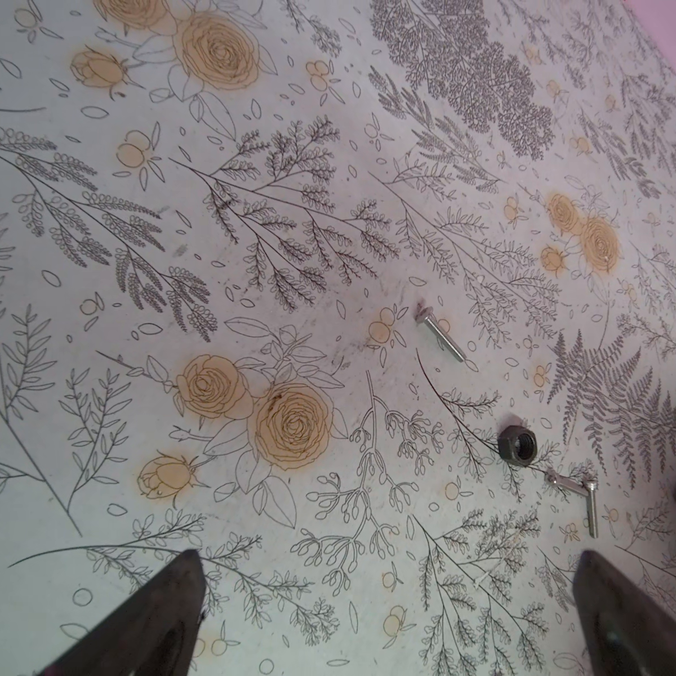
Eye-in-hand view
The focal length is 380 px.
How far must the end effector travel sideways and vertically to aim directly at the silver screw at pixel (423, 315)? right by 17 mm / up by 7 mm
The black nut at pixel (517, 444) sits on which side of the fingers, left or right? right
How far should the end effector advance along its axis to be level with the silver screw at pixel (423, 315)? roughly 138 mm
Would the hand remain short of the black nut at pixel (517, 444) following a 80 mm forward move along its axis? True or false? true
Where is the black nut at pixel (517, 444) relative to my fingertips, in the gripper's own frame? right by 76 mm / down by 68 mm / forward by 123 mm
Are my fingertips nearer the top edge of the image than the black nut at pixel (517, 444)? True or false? false
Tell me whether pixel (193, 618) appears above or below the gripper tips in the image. below
